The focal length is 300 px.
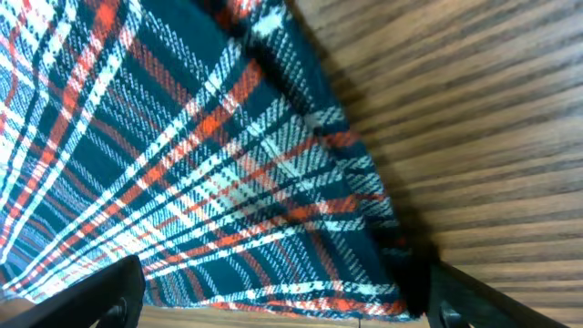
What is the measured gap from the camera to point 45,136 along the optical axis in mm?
117

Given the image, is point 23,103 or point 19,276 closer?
point 23,103

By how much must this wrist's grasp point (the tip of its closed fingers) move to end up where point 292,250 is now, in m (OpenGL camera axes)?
(0.002, 0.003, -0.012)

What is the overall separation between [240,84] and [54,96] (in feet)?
0.243

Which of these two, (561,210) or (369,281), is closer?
(561,210)

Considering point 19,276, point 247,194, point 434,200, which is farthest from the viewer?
point 19,276

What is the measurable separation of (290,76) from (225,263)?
9.7 centimetres

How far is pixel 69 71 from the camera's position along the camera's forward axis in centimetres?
8.7

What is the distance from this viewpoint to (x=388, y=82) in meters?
0.063

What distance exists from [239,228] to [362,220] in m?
0.050

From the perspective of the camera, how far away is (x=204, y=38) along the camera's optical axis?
0.212 ft

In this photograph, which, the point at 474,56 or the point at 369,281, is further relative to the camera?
the point at 369,281

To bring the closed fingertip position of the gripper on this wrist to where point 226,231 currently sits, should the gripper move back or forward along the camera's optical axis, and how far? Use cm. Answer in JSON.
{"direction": "forward", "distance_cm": 2.0}

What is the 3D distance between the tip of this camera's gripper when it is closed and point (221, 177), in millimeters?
37

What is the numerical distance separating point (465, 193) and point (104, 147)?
4.64 inches

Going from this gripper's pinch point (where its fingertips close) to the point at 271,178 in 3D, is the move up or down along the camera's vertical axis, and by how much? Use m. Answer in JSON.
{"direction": "up", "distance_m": 0.030}

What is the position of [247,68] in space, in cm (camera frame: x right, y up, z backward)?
(-0.9, 2.0, -6.4)

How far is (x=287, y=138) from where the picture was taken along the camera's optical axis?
7.3cm

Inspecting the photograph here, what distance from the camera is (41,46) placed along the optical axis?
0.085 m

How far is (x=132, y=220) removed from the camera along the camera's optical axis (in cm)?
13.9

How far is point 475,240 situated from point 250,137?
6.8 centimetres

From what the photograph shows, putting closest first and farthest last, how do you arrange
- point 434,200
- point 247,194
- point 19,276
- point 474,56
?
point 474,56
point 434,200
point 247,194
point 19,276

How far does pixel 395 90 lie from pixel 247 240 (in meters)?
0.078

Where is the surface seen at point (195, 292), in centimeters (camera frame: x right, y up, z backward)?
(-4.9, -6.8, -15.4)

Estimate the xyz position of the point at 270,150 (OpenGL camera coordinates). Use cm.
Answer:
(-0.5, 0.3, -8.0)

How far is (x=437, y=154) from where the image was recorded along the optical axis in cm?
6.9

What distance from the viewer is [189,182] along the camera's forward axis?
102 mm
